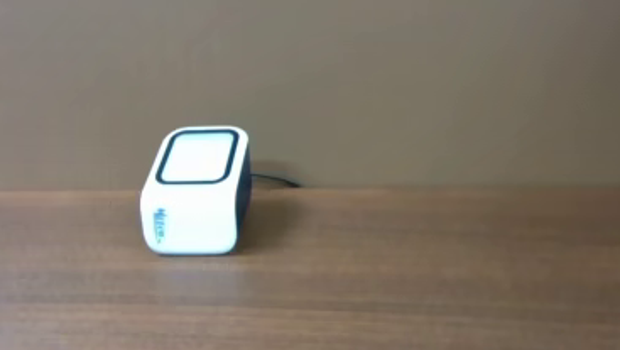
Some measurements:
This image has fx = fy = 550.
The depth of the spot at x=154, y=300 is 0.454 meters.
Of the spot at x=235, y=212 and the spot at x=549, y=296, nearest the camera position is the spot at x=549, y=296.
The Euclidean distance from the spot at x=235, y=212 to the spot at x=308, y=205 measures 0.117 meters.
